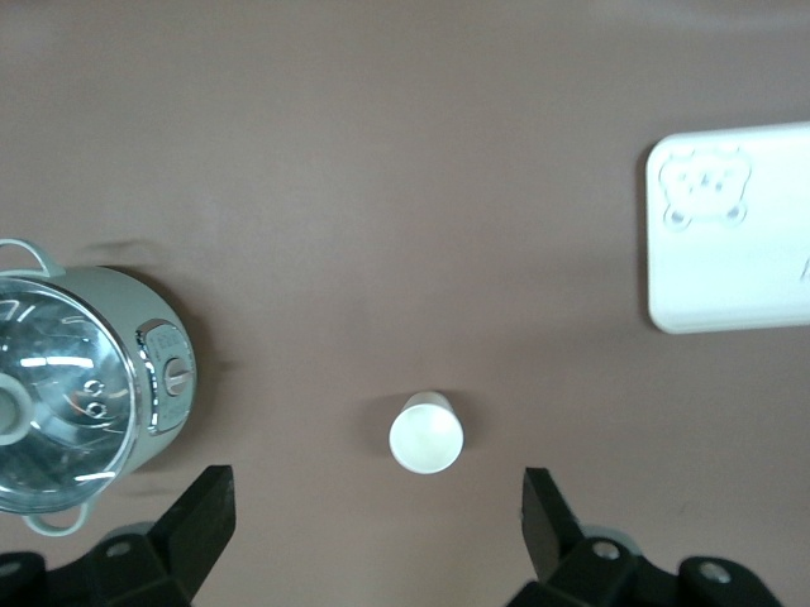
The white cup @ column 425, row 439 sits 36.3 cm from the gripper's fingertips.
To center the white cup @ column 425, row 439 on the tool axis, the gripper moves 2.7 cm right and 10.6 cm down.
